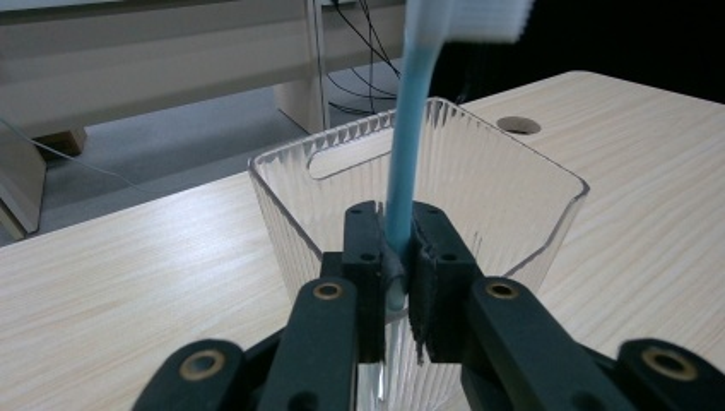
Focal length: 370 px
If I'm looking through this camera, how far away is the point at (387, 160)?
194 mm, roughly.

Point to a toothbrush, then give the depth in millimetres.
(411, 129), 80 mm

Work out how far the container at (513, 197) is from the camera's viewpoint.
Approximately 176 mm.

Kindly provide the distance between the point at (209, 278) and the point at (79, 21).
That's roughly 1281 mm.

